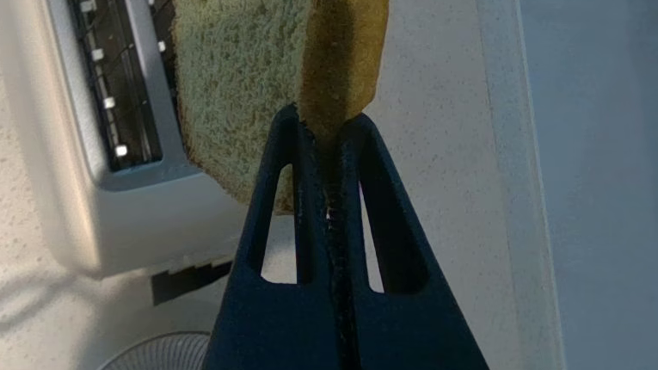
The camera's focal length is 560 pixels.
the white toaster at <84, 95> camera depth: 26.2 centimeters
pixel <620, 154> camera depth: 57.6 centimeters
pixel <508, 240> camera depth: 67.6 centimeters
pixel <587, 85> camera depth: 59.3 centimeters
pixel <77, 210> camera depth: 26.5 centimeters
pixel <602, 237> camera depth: 60.7 centimeters
